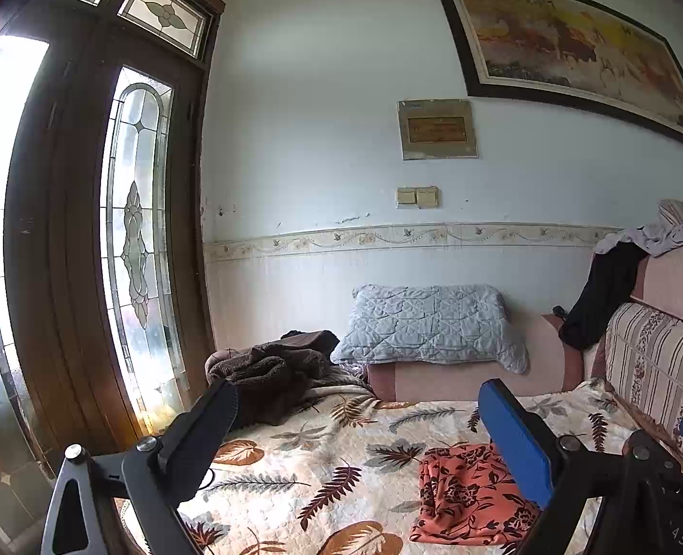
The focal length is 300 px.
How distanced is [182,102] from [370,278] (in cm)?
131.6

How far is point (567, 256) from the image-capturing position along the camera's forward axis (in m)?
1.012

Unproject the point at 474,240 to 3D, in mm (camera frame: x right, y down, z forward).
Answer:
(548, -159, 1129)

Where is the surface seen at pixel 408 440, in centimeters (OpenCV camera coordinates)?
(17.6, 43.4, 68.8)

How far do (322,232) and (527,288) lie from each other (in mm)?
933

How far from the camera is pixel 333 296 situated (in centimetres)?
131.6

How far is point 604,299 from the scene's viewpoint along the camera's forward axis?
0.729m

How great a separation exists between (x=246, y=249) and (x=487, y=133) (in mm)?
1256

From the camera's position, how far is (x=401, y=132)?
3.803 feet

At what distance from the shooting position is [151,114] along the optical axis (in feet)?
3.234

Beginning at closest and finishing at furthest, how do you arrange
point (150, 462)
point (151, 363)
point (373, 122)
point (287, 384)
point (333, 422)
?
point (150, 462) < point (333, 422) < point (287, 384) < point (151, 363) < point (373, 122)

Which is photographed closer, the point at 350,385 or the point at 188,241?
the point at 350,385

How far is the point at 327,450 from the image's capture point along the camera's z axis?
65.1cm

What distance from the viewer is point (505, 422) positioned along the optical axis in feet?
0.277

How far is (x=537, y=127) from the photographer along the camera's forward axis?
0.990 meters

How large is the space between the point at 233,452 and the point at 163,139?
1316 mm

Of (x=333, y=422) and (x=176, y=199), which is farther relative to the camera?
(x=176, y=199)
